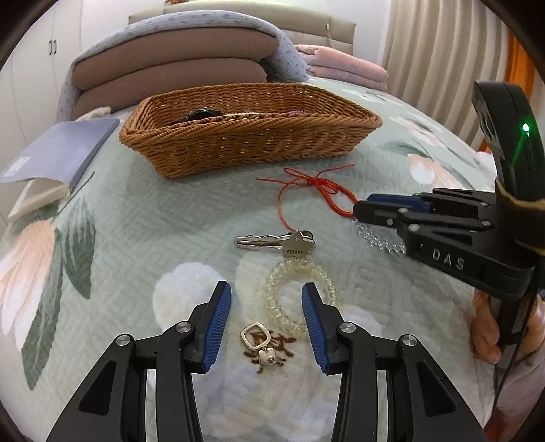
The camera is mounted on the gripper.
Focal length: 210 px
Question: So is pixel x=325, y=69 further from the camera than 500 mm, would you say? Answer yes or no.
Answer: yes

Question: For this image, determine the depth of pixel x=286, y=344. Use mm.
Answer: approximately 106 mm

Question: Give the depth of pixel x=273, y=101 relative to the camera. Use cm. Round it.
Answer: approximately 30 cm

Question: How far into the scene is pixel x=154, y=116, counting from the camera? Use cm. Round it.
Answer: approximately 23 cm

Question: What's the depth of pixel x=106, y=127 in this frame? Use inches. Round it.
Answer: approximately 11 in

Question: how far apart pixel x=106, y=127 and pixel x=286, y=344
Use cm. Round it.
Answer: approximately 45 cm

